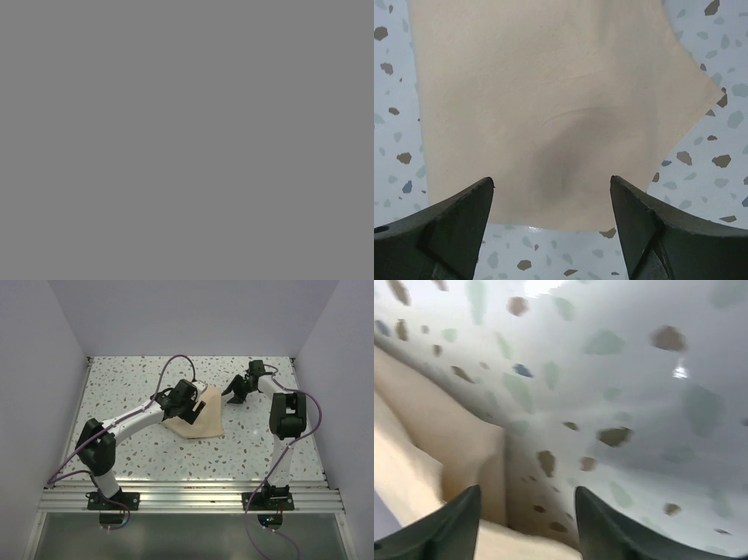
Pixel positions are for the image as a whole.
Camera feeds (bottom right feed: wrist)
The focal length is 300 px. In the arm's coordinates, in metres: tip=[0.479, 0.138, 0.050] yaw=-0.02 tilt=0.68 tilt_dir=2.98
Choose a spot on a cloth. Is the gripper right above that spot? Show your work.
Cloth: at (382, 437)
Where the gripper would land: (568, 452)
Error right in the image ≈ -0.096 m
Error up in the image ≈ 0.000 m
Image right, in the arm's axes = (cos(yaw), sin(yaw)) = (cos(-0.02), sin(-0.02)) = (1.000, -0.020)
Image up, in the arm's axes = (-sin(yaw), cos(yaw)) = (0.020, 1.000)
Move = error right × image right + error up × image up = -0.096 × (1.000, -0.020) + 0.000 × (0.020, 1.000) = (-0.096, 0.002) m
New position = tip + move = (0.479, 0.138) + (-0.096, 0.002) = (0.383, 0.140) m
Length of the move = √((-0.096)² + 0.002²) = 0.096 m
Lined up (within 0.02 m)? 0.096 ≥ 0.02, so no
